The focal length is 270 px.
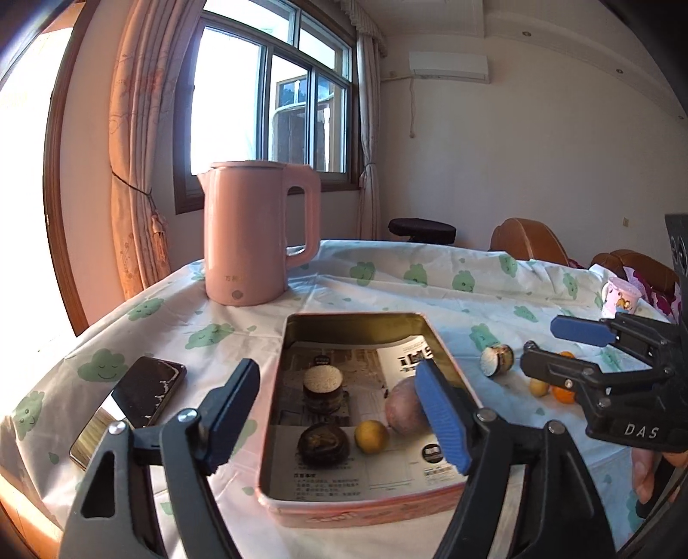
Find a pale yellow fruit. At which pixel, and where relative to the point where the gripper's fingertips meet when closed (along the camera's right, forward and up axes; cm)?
(539, 387), offset (20.9, 6.9, -6.2)

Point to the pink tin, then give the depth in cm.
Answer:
(357, 512), 10.2 cm

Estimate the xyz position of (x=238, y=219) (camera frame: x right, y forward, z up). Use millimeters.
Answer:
(-138, 339, 105)

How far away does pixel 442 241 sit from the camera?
200.7 centimetres

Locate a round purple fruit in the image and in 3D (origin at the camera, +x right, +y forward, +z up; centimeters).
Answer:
(404, 411), at (4.8, 16.9, -8.3)

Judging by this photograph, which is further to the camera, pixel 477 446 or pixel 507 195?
pixel 507 195

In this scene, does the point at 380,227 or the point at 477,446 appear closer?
the point at 477,446

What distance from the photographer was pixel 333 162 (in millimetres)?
2135

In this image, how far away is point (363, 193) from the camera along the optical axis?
231.3 cm

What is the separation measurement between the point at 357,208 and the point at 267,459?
2.427 metres

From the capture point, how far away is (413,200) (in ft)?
7.972

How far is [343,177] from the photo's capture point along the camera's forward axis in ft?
7.116

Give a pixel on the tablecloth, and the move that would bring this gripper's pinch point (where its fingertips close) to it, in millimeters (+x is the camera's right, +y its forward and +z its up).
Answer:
(430,288), offset (159, 294, 44)

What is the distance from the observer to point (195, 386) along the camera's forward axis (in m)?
0.222

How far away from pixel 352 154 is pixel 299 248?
2.100 m

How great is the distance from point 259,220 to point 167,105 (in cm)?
79.0

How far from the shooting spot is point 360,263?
18.46 inches

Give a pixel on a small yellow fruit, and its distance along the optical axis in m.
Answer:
(372,437), 0.163 m

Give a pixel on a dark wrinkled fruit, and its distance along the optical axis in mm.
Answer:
[324, 445], 155 mm

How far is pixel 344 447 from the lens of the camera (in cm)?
15.9

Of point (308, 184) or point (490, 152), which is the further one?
point (490, 152)

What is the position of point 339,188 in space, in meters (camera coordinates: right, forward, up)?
(0.026, 2.046, 0.867)

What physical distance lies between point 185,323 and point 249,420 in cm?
20.2
